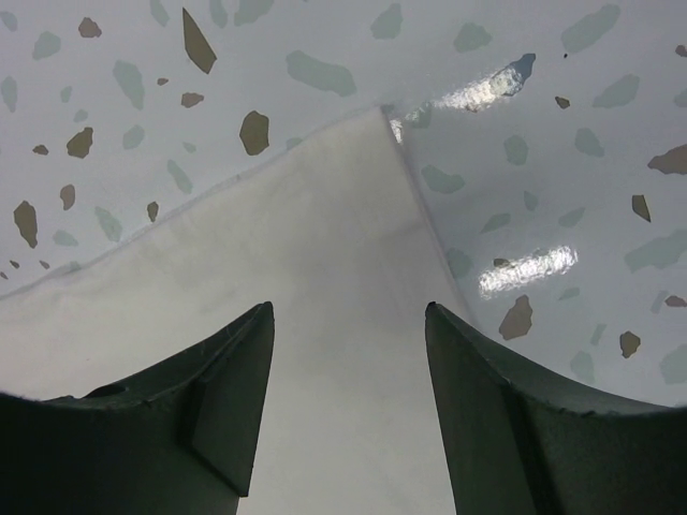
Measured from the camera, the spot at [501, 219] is 0.181 m away.
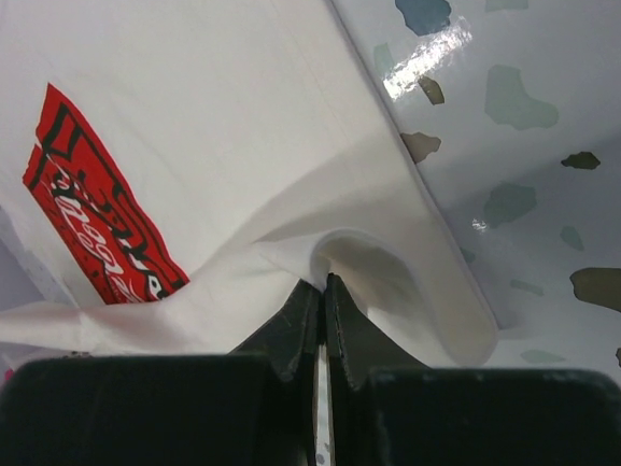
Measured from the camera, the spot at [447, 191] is 0.140 m away.
